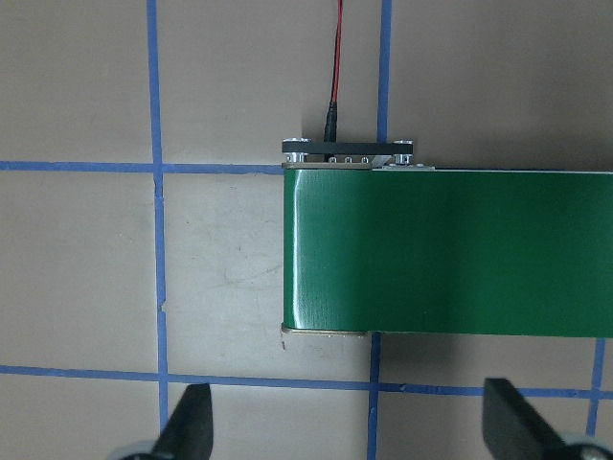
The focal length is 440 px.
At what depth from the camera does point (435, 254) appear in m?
0.40

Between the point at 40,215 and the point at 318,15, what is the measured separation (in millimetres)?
369

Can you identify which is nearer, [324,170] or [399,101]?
[324,170]

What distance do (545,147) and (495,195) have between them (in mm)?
113

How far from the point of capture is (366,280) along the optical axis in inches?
15.96

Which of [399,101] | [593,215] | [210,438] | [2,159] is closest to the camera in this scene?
[210,438]

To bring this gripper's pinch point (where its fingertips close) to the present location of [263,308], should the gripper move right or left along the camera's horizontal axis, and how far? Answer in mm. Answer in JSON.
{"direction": "left", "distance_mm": 63}

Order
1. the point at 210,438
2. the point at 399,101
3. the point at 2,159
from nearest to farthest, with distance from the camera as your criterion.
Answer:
the point at 210,438 < the point at 399,101 < the point at 2,159

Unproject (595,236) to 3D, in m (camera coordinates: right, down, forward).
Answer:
(0.253, 0.004, 0.392)

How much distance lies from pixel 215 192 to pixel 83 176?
14.5 centimetres

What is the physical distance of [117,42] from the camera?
0.46 meters

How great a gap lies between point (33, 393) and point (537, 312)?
558 millimetres

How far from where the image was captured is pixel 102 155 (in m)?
0.48

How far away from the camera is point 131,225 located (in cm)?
48.8

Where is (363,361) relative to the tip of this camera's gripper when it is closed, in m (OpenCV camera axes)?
(0.048, 0.087, 0.333)

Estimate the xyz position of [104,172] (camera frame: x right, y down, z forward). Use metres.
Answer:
(-0.222, -0.064, 0.482)

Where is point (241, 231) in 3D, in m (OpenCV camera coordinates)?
(-0.073, 0.000, 0.482)

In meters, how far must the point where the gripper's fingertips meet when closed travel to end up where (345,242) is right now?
0.25

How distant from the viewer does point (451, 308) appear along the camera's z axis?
40.4 cm

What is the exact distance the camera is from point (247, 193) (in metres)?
0.48

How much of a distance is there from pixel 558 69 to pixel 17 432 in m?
0.73

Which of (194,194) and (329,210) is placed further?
(194,194)

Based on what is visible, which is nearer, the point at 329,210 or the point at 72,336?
the point at 329,210

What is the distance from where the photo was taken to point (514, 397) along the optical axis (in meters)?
0.13

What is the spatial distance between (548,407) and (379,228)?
294mm

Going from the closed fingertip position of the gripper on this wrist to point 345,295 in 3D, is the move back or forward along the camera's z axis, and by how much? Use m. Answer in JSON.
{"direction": "forward", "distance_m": 0.248}

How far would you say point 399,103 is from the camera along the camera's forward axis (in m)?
0.46
